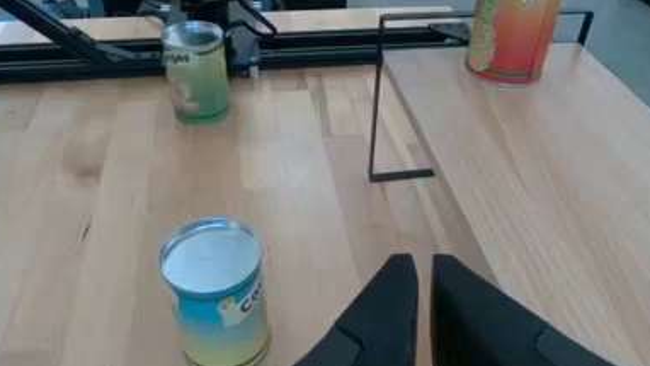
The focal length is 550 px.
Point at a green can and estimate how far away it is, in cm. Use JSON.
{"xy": [194, 55], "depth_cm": 59.5}
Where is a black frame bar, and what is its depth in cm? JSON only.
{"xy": [390, 176], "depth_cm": 59.5}
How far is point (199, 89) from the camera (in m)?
0.62
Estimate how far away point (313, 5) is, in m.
2.63
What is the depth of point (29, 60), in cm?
71.4
